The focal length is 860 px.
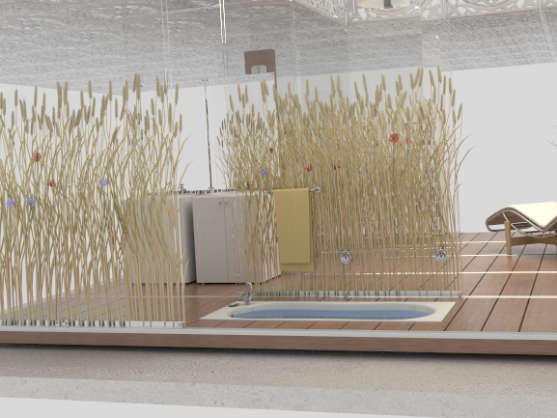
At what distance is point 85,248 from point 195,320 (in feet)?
3.01

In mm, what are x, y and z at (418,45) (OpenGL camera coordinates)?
(1041, 1214, -6321)

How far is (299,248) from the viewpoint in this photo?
6659 millimetres

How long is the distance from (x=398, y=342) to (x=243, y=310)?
1574 millimetres

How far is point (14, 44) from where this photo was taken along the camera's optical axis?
6021mm

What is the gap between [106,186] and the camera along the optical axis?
5854mm

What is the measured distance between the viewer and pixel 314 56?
6.59 meters

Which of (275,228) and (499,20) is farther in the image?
(499,20)

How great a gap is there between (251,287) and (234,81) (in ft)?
5.42

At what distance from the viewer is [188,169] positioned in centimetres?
837

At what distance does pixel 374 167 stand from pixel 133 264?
1.96 m

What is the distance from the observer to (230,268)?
25.3ft

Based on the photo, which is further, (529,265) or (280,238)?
(529,265)

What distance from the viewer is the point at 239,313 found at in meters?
6.47

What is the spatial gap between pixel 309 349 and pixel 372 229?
1.27m

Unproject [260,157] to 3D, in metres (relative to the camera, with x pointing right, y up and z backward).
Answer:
(-0.15, 0.41, -6.80)

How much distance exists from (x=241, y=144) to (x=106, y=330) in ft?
6.07

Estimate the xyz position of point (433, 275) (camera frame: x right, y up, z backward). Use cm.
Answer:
(116, -50, -641)

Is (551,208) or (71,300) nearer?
(71,300)

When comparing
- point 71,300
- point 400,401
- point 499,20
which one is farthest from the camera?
point 499,20

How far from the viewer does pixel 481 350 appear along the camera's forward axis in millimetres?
5118

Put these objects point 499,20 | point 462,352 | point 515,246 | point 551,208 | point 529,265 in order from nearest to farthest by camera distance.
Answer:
point 462,352 → point 529,265 → point 551,208 → point 515,246 → point 499,20

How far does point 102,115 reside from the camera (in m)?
5.83
